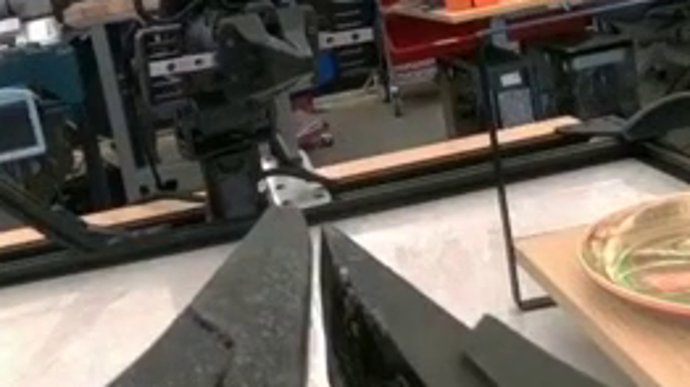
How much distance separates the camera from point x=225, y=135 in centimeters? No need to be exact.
Approx. 74 cm
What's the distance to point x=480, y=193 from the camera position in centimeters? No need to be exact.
Approx. 77 cm
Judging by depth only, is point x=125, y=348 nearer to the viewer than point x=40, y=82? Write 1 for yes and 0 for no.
1
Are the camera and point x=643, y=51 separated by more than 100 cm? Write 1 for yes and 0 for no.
1
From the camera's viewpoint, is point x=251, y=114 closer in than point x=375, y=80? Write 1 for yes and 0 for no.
1
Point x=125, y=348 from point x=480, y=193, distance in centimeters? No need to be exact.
Approx. 34 cm
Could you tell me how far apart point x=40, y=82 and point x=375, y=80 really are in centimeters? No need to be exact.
Approx. 196 cm
